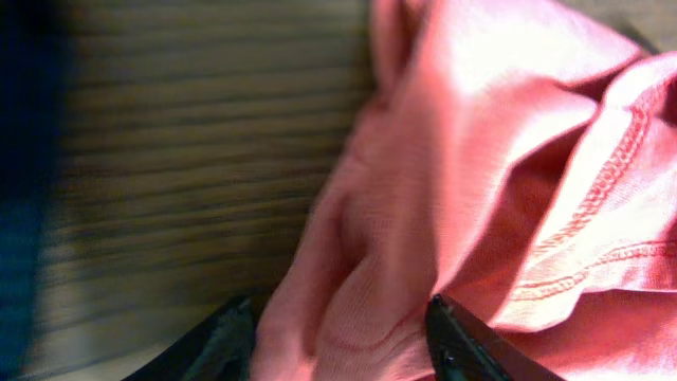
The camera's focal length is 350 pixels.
Can you see if the orange-red garment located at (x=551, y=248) is left of the fingertips?
a) No b) Yes
Answer: a)
vertical gripper-frame offset to the orange-red garment?
Answer: Up: 13 millimeters.
Along the tool's pointing axis, how far past the tip is the orange-red garment?
a) 80 millimeters b) 22 millimeters c) 42 millimeters d) 12 millimeters
Answer: d)
